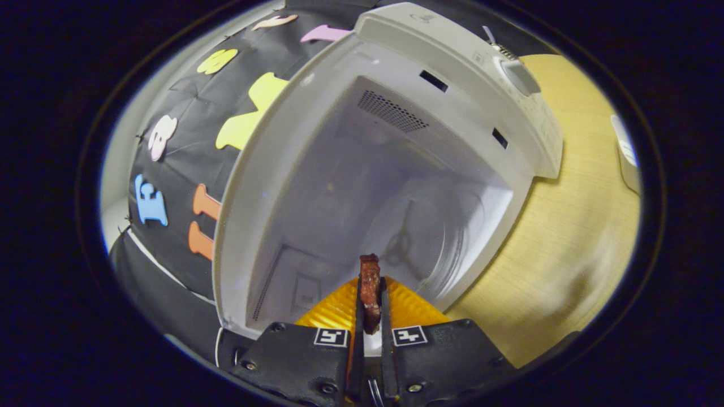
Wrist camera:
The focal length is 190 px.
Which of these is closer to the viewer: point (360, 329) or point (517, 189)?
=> Point (360, 329)
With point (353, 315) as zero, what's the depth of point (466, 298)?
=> 8 centimetres
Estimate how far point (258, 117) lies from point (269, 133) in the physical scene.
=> 56 centimetres
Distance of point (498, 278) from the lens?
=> 14 centimetres
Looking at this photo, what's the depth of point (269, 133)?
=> 7 centimetres
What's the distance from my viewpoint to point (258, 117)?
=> 43 centimetres
